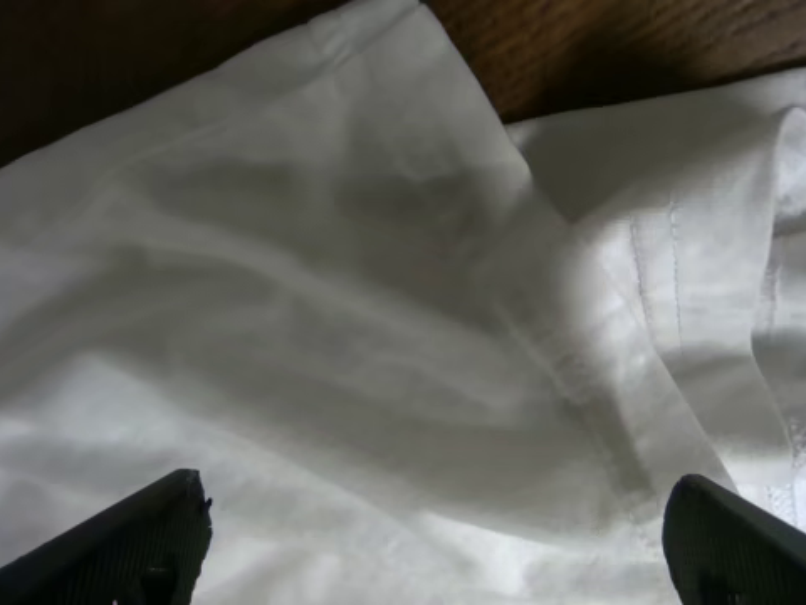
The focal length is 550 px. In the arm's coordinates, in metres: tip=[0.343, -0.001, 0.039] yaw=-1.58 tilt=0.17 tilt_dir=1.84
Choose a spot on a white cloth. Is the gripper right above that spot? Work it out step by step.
White cloth: pixel (395, 310)
Spot straight below the gripper: (469, 352)
Offset right in the picture ~ -0.018 m
Offset up in the picture ~ 0.011 m
Picture right, in the arm's axes = (cos(yaw), sin(yaw)) = (cos(-1.58), sin(-1.58)) = (-0.009, -1.000)
Picture up, in the arm's axes = (-sin(yaw), cos(yaw)) = (1.000, -0.009)
Move = offset right * picture right + offset up * picture up = -0.018 * (-0.009, -1.000) + 0.011 * (1.000, -0.009) = (0.011, 0.018) m
Goal = tip + move = (0.343, -0.001) + (0.011, 0.018) = (0.354, 0.017) m
Distance to move = sqrt(0.011**2 + 0.018**2) = 0.021 m
Lined up (within 0.02 m)? 0.021 >= 0.02, so no
